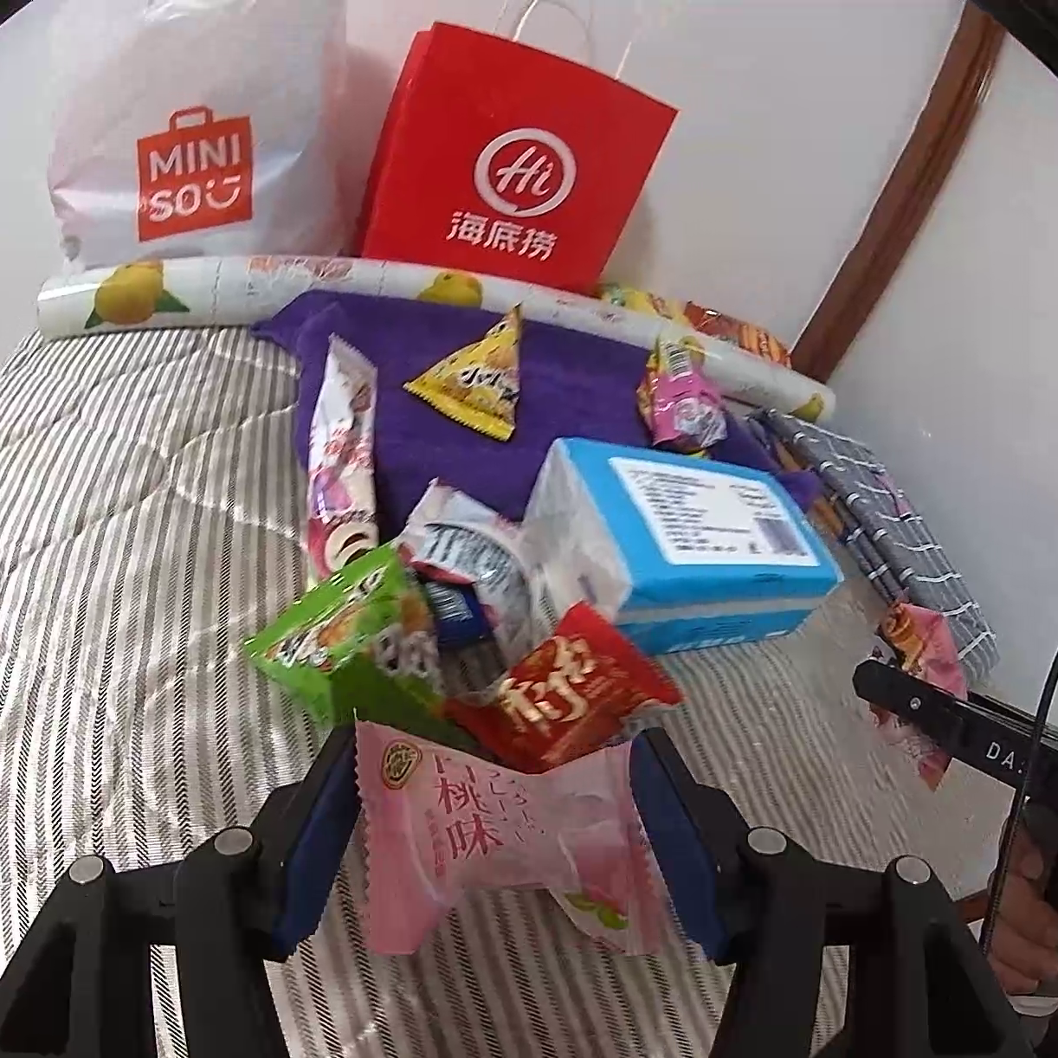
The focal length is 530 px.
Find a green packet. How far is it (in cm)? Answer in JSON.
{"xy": [352, 632], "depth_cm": 14.6}
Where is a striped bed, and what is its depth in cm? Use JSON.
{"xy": [75, 519], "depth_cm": 19.1}
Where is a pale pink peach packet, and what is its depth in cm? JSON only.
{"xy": [499, 848], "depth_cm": 10.1}
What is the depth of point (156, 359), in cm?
28.3
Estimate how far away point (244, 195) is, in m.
0.266
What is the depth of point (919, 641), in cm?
18.8
